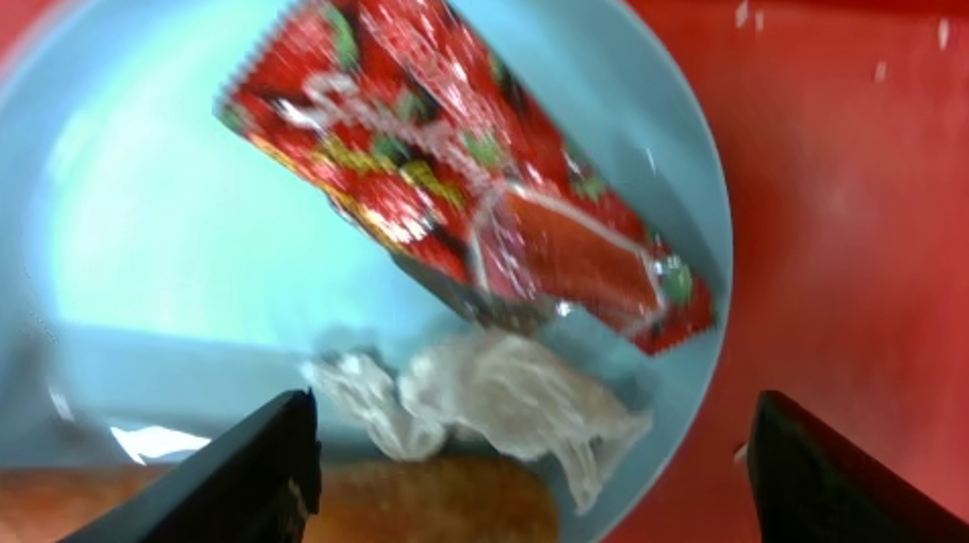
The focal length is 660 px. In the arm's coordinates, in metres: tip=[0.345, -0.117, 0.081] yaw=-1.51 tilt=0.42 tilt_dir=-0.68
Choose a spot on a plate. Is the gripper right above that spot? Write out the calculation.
Plate: at (145, 269)
Going straight down, the gripper lands at: (455, 293)
Error right in the image ≈ -0.072 m
Error up in the image ≈ 0.004 m
Image right, in the arm's axes = (cos(yaw), sin(yaw)) = (cos(-1.51), sin(-1.51)) = (0.061, -0.998)
Image up, in the arm's axes = (-sin(yaw), cos(yaw)) = (0.998, 0.061)
Move = error right × image right + error up × image up = -0.072 × (0.061, -0.998) + 0.004 × (0.998, 0.061) = (0.000, 0.072) m
New position = tip + move = (0.345, -0.117) + (0.000, 0.072) = (0.345, -0.045) m
Length of the move = √(0.000² + 0.072²) = 0.072 m
Lined up (within 0.02 m)? 0.072 ≥ 0.02, so no
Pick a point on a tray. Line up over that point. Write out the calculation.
Tray: at (947, 104)
Going straight down, the gripper lands at: (455, 293)
Error right in the image ≈ 0.174 m
Error up in the image ≈ 0.045 m
Image right, in the arm's axes = (cos(yaw), sin(yaw)) = (cos(-1.51), sin(-1.51)) = (0.061, -0.998)
Image up, in the arm's axes = (-sin(yaw), cos(yaw)) = (0.998, 0.061)
Move = error right × image right + error up × image up = 0.174 × (0.061, -0.998) + 0.045 × (0.998, 0.061) = (0.056, -0.171) m
New position = tip + move = (0.345, -0.117) + (0.056, -0.171) = (0.401, -0.288) m
Length of the move = √(0.056² + (-0.171)²) = 0.180 m
Lined up before moving (within 0.02 m)? 0.180 ≥ 0.02, so no
